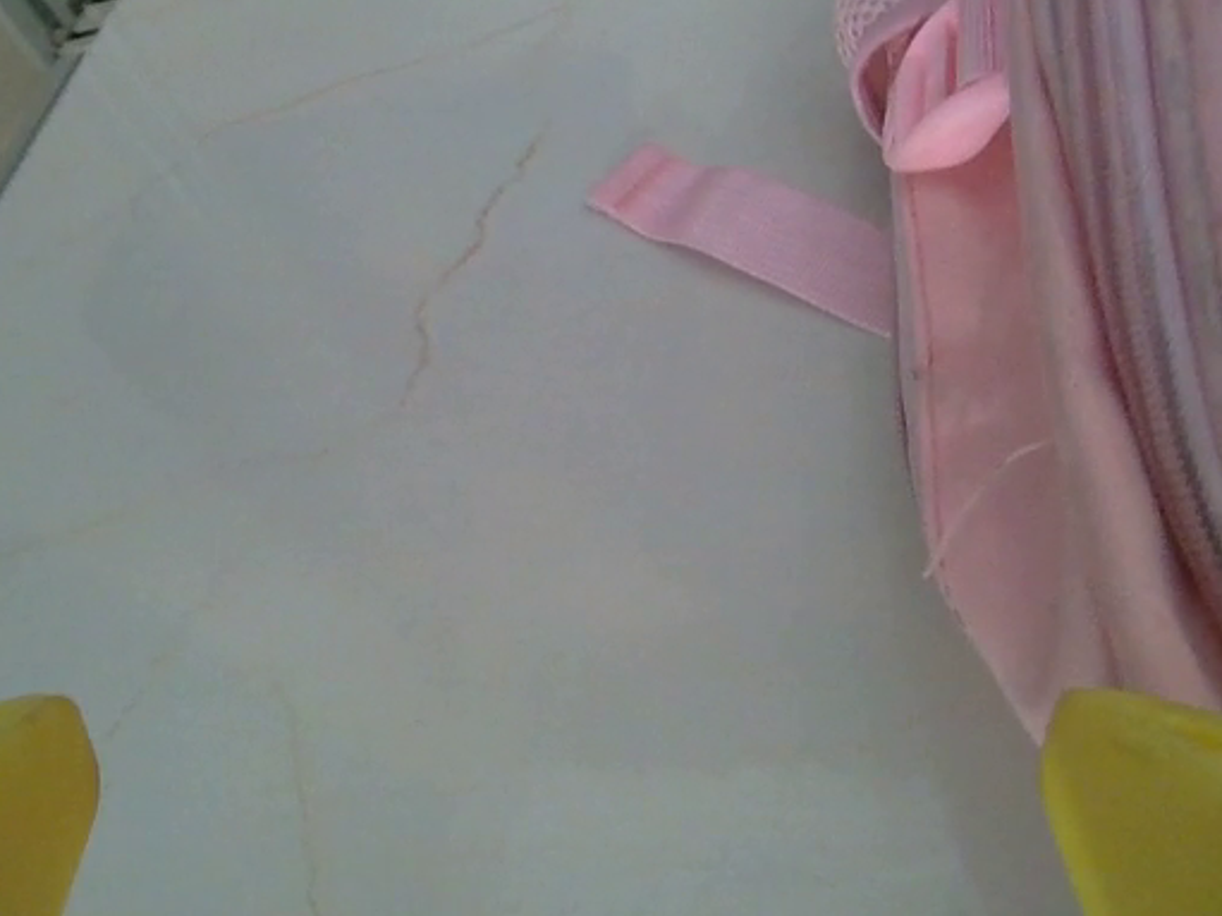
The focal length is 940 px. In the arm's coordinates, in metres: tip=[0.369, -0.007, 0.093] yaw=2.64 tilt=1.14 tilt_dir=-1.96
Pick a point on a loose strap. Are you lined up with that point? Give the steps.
Loose strap: at (740, 228)
Going straight down, the gripper lands at: (680, 896)
Offset right in the image ≈ 0.029 m
Offset up in the image ≈ 0.146 m
Image right, in the arm's axes = (cos(yaw), sin(yaw)) = (cos(2.64), sin(2.64)) = (-0.877, 0.481)
Image up, in the arm's axes = (-sin(yaw), cos(yaw)) = (-0.481, -0.877)
Move = offset right × image right + offset up × image up = 0.029 × (-0.877, 0.481) + 0.146 × (-0.481, -0.877) = (-0.096, -0.114) m
Goal = tip + move = (0.369, -0.007) + (-0.096, -0.114) = (0.273, -0.121) m
Length of the move = √((-0.096)² + (-0.114)²) = 0.149 m
Lined up (within 0.02 m)? 0.149 ≥ 0.02, so no
